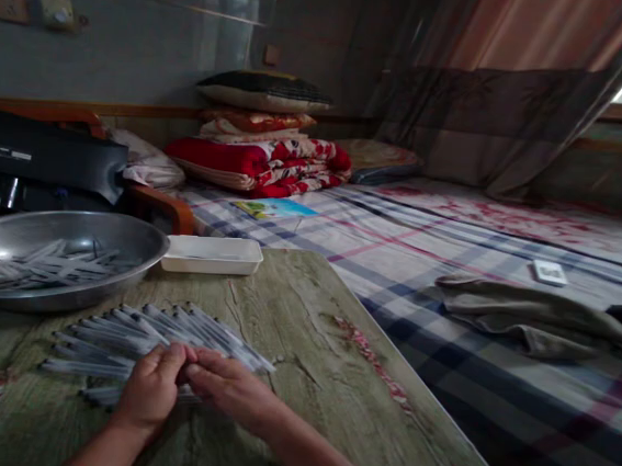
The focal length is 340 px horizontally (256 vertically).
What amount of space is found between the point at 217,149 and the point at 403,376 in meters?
1.065

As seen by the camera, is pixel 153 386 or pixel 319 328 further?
pixel 319 328

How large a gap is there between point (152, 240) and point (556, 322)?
0.749 metres

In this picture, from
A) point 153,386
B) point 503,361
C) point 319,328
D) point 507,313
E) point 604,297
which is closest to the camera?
point 153,386

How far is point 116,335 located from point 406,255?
0.797 meters

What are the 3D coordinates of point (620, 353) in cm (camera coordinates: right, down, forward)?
(51.3, 28.5, 72.1)

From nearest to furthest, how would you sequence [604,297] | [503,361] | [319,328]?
[319,328], [503,361], [604,297]

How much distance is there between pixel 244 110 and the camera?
1.343 meters

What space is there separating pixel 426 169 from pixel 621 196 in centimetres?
82.4

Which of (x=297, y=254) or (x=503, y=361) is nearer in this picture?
(x=503, y=361)

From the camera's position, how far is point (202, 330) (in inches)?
18.14

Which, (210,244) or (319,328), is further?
(210,244)

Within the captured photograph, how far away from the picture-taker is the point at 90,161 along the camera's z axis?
1.016 meters

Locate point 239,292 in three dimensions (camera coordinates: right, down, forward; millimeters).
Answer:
(-132, 147, 614)

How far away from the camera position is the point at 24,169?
832 millimetres

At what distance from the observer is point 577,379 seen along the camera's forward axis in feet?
2.079

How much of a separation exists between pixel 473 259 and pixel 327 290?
1.838ft

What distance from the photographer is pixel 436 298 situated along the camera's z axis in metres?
0.810

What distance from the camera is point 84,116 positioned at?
114.1 cm

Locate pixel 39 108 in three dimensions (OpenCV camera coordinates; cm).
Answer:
(-87.7, -55.1, 99.4)

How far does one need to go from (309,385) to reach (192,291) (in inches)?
11.31

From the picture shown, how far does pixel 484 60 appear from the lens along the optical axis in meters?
2.022

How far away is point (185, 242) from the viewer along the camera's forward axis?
0.722 metres
